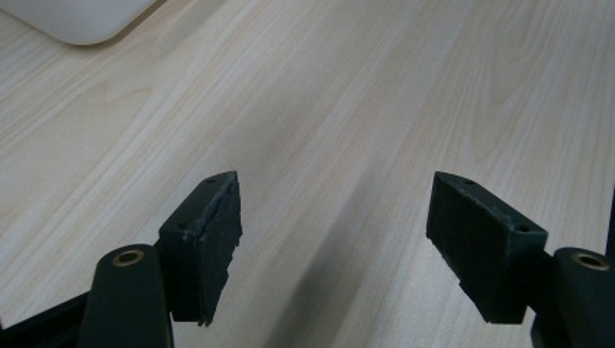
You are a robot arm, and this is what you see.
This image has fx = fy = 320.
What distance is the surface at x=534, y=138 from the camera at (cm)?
~17.1 cm

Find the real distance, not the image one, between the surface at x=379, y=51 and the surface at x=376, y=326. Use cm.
~15.0 cm

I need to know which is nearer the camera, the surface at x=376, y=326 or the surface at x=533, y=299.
the surface at x=533, y=299

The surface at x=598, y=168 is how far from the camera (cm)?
~16.6 cm

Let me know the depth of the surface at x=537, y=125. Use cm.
~17.5 cm

